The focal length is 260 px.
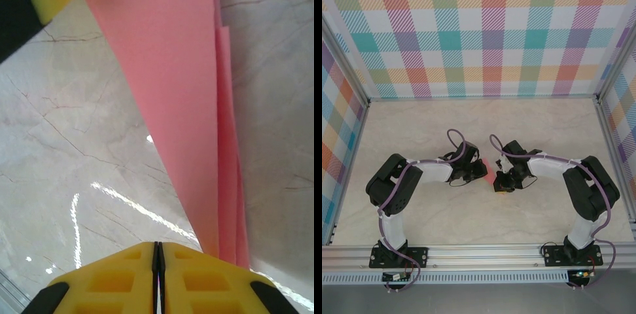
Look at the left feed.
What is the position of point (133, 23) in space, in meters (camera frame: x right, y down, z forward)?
(-0.008, -0.044, 0.084)

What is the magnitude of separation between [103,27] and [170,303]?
0.288 ft

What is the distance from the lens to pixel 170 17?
0.077 m

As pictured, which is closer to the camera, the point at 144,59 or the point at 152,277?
the point at 152,277

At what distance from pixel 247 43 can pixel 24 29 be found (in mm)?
54

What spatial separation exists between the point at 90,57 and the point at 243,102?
0.061 meters

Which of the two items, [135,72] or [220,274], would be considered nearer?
[220,274]

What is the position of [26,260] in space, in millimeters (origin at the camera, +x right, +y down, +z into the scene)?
(-116, 91, 224)

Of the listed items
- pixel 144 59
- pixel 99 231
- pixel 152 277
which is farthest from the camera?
pixel 99 231

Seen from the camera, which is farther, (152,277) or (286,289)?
(286,289)

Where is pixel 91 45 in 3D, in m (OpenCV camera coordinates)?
(-0.025, -0.042, 0.096)

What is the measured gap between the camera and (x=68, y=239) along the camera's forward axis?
16.6cm

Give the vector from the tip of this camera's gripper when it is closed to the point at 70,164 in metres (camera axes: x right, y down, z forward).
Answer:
(-0.045, -0.032, 0.040)

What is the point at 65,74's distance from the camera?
4.32 inches

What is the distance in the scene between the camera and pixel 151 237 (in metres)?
0.120

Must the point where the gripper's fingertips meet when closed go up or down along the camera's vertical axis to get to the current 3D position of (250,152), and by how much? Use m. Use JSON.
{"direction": "up", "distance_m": 0.037}

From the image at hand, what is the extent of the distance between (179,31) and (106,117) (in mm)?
46

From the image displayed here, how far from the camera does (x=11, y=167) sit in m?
0.171

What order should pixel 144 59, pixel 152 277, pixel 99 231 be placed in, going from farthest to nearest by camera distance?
pixel 99 231
pixel 144 59
pixel 152 277

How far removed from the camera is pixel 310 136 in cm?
6.9

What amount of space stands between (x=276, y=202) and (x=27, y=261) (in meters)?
0.224

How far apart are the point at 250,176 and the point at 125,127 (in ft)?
0.165

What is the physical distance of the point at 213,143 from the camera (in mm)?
85

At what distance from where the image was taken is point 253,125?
0.076m

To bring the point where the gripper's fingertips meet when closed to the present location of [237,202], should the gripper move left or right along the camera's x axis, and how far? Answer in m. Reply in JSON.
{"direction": "right", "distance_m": 0.027}

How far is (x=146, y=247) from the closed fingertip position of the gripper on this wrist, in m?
0.013

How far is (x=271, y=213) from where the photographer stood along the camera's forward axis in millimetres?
83
